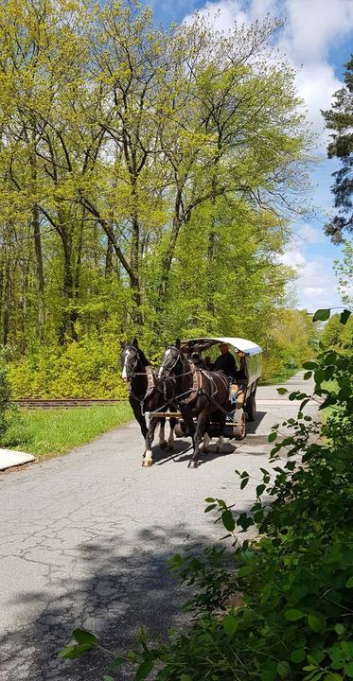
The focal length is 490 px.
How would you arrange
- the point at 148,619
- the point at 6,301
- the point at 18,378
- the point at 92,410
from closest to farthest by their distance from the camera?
the point at 148,619 < the point at 92,410 < the point at 18,378 < the point at 6,301

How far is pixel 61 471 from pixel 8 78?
57.5ft

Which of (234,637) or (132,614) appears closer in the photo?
(234,637)

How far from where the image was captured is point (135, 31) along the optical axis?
73.8 feet

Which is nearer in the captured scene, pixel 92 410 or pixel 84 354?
pixel 92 410

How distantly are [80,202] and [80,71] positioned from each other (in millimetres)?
5728

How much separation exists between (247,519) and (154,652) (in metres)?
0.75

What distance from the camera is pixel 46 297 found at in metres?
27.7

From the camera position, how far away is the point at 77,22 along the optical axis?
22125mm

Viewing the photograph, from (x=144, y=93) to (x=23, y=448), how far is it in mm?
18840

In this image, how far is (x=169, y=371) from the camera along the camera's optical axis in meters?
9.38

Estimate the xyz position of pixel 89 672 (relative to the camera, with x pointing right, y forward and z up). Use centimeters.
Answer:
(-59, 335, -227)

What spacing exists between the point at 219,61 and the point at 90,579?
84.6ft

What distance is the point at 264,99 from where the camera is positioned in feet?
81.8

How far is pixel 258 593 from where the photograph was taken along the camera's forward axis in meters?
2.24

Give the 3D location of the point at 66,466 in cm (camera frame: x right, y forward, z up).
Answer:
(-218, 975, -250)

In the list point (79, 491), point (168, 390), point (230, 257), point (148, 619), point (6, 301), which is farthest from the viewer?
point (6, 301)

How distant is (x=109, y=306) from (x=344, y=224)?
43.3 feet

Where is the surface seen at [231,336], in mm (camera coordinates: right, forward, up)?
(2921, 26172, 227)

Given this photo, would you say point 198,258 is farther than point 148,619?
Yes

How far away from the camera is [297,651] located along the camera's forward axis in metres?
1.49

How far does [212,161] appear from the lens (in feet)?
83.7

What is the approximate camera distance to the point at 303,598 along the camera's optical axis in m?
1.73
